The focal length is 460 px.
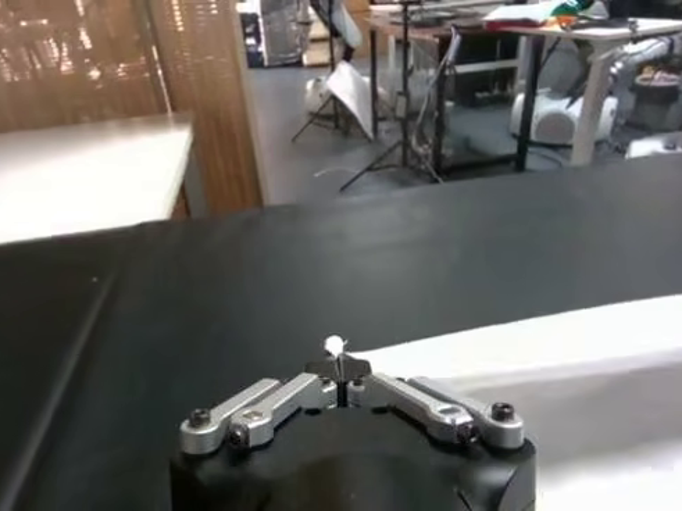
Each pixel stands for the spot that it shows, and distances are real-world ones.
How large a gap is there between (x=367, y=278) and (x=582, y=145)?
1.636 meters

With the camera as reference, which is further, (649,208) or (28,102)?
(28,102)

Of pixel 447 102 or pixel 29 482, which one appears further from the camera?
pixel 447 102

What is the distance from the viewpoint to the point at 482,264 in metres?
0.420

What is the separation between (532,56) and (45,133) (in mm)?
2108

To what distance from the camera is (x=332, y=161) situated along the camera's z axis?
294.0 centimetres

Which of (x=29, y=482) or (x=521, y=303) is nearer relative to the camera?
(x=29, y=482)

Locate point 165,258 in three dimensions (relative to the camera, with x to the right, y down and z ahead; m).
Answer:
(-0.180, 0.004, 0.460)

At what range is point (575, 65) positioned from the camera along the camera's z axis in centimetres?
295.3

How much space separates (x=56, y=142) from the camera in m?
0.875

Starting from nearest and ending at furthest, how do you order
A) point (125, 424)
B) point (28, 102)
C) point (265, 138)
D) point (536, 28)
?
point (125, 424)
point (28, 102)
point (536, 28)
point (265, 138)

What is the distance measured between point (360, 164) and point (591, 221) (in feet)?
7.988

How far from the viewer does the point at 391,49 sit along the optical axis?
3.520 metres

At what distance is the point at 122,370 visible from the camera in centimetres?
33.2

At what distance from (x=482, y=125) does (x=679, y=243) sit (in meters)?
3.066

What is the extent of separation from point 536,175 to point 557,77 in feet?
9.704

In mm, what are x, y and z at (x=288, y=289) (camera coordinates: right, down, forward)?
(-47, 30, 404)

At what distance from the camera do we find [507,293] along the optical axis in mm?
384

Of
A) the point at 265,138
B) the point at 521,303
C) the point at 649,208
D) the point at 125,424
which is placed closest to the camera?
the point at 125,424

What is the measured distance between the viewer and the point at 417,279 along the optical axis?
405mm

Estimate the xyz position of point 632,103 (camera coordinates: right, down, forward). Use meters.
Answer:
(1.815, -0.946, 2.911)

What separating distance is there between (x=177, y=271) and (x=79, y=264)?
114 millimetres

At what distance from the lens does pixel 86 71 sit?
1046mm
